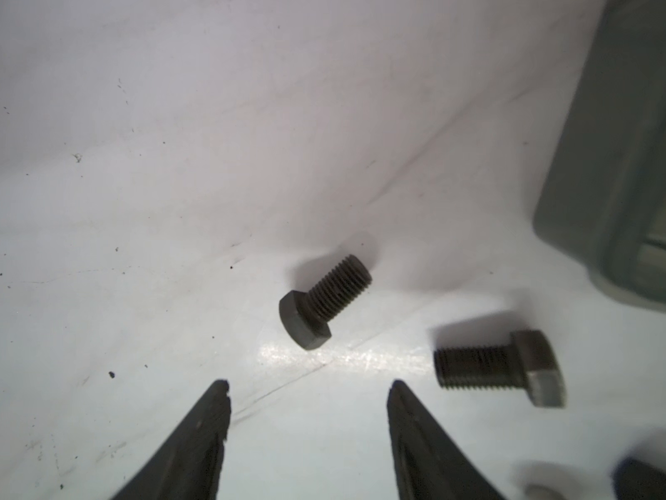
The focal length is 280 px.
the surface at column 67, row 54 z distance from camera - 13.3 centimeters
distance from camera to the surface at column 308, row 58 - 11.4 centimeters
the surface at column 421, row 223 distance to camera - 12.2 centimeters
farther-by the surface at column 51, row 377 vs the surface at column 16, row 181 - 3.6 centimeters
